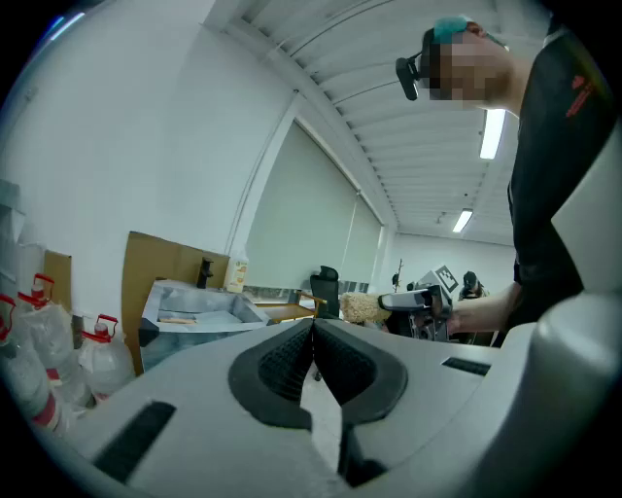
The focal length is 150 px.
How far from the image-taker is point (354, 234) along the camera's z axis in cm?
270.0

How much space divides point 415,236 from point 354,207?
291.4 centimetres

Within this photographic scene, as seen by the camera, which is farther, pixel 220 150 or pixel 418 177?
pixel 418 177

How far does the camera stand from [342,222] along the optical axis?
7.709 ft

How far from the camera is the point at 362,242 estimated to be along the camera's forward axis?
3003 mm

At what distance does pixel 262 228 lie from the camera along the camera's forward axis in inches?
50.92

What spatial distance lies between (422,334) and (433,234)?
16.321 feet

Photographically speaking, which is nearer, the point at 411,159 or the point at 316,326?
the point at 316,326

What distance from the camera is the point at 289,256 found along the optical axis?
1.555 meters

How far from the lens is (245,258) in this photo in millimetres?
851

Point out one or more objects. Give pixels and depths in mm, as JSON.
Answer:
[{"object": "tub", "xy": [194, 302], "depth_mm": 625}]

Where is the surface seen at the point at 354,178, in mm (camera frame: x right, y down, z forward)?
(766, -1222, 2429)

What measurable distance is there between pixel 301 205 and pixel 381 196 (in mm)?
2322

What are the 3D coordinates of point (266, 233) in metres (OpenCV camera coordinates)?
(-0.416, -0.119, 1.330)

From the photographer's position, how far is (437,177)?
196.4cm

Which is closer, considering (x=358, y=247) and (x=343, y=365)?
(x=343, y=365)

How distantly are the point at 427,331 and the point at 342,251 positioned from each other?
2206 millimetres

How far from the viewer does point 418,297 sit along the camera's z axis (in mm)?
221
